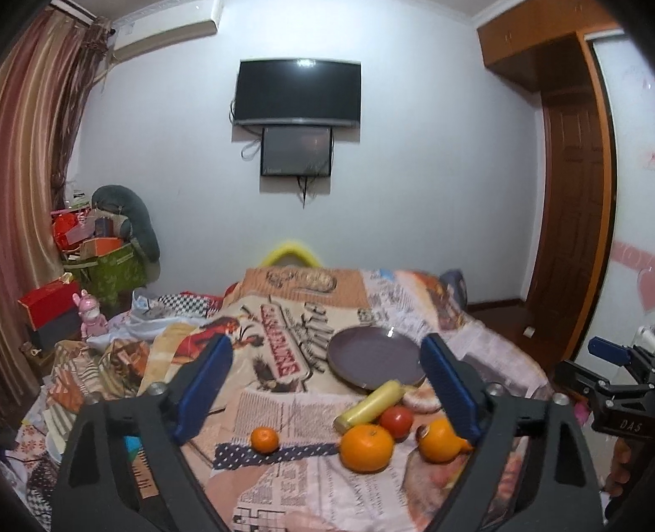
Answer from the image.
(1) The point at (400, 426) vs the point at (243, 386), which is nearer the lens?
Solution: the point at (400, 426)
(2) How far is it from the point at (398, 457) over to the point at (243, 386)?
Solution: approx. 0.26 m
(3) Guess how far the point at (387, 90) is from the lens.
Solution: approx. 1.32 m
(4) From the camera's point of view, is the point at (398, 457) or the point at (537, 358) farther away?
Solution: the point at (537, 358)
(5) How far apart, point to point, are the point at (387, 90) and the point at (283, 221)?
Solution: approx. 1.07 m
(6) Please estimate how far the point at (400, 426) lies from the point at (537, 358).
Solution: approx. 1.65 m
